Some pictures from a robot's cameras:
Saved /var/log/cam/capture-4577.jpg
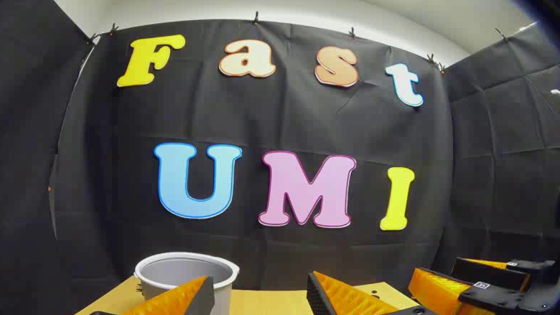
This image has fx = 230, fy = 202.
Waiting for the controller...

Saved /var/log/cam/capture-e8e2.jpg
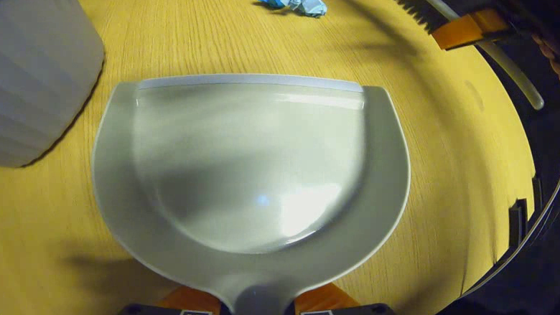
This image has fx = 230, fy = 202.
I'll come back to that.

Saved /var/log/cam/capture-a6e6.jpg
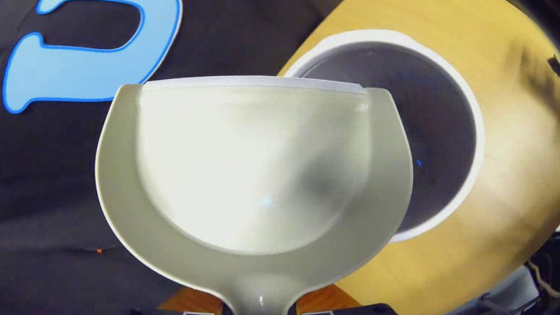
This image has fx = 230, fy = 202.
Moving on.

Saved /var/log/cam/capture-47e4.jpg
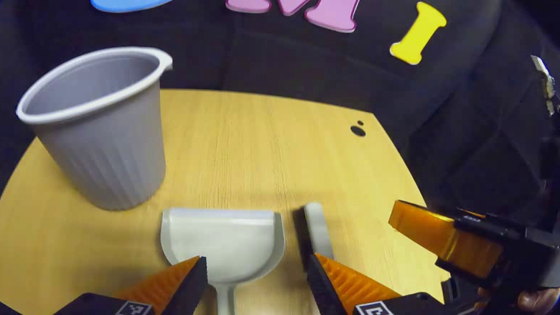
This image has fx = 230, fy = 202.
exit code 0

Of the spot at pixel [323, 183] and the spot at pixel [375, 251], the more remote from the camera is the spot at pixel [323, 183].
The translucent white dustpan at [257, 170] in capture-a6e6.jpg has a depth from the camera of 12.7 cm.
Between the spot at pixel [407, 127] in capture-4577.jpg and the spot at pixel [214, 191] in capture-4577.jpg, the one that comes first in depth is the spot at pixel [214, 191] in capture-4577.jpg.
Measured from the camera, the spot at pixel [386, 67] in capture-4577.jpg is 88.7 cm away.
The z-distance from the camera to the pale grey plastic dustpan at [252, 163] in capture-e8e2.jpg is 13.4 cm.
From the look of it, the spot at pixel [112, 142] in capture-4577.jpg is 68.2 cm from the camera.
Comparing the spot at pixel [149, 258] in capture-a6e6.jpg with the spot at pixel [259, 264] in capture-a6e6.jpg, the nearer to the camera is the spot at pixel [149, 258] in capture-a6e6.jpg.
